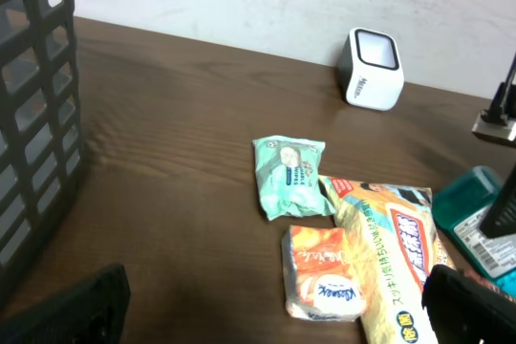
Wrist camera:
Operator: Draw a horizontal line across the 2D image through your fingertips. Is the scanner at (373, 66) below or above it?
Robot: Above
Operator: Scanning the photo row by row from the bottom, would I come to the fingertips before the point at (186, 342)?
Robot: No
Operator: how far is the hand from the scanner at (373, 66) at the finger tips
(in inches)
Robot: 17.3 inches
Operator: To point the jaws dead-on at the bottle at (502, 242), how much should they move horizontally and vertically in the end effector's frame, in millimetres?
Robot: Right by 213 millimetres and down by 112 millimetres
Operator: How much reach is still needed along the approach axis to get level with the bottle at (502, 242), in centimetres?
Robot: 15.8 centimetres
